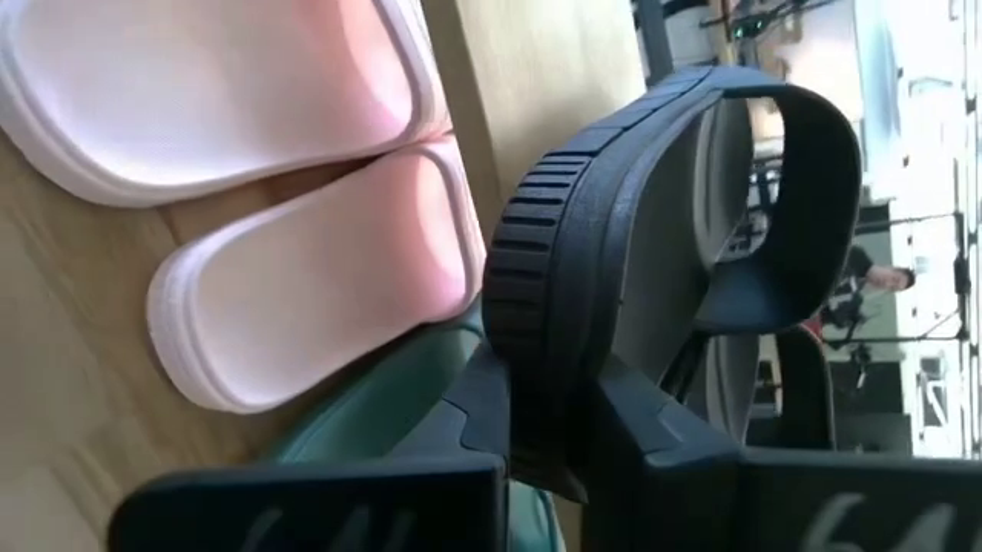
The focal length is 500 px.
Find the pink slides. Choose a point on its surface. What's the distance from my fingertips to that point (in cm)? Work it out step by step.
Where the fingertips would meet: at (548, 361), depth ~ 10.9 cm
Pink slides: at (307, 276), depth ~ 22.3 cm
Ahead = object depth - fingertip depth = 22.3 - 10.9 = 11.4 cm
Right of the fingertips ~ -9.7 cm
Down from the fingertips ~ -1.9 cm
Distance = sqrt(ahead**2 + right**2 + down**2) = sqrt(11.4**2 + (-9.7)**2 + (-1.9)**2) = 15.1 cm
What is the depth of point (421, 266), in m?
0.280
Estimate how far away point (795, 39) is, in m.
3.342
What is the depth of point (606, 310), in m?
0.091
